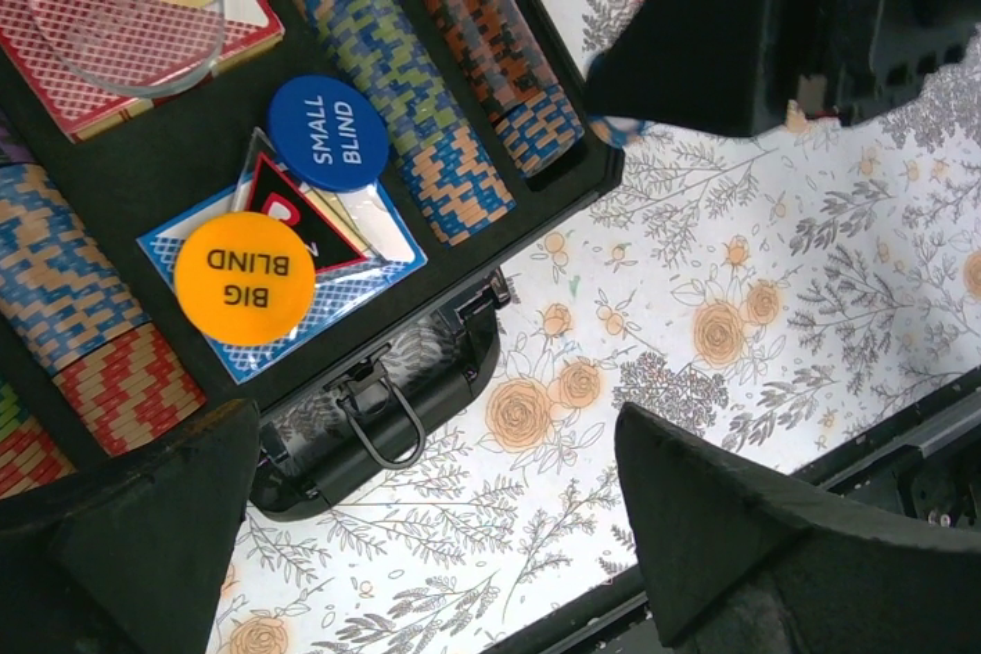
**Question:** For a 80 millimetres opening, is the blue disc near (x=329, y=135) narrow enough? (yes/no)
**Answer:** Yes.

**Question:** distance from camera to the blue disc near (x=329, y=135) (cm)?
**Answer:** That's 22.9 centimetres.

